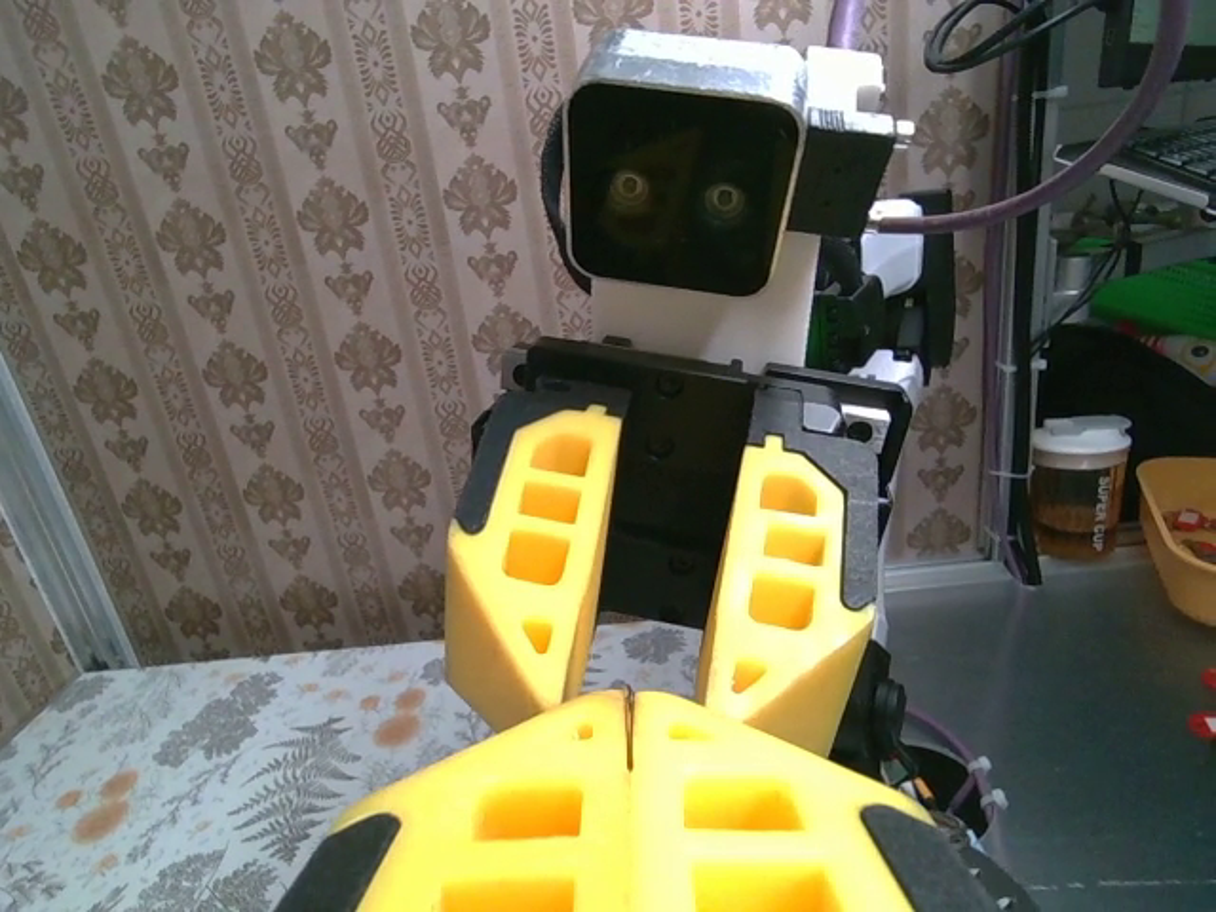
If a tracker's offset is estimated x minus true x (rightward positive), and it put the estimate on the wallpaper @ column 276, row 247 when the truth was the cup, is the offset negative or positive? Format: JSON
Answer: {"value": "negative"}
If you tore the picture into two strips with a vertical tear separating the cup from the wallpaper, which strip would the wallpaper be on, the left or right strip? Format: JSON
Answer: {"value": "left"}
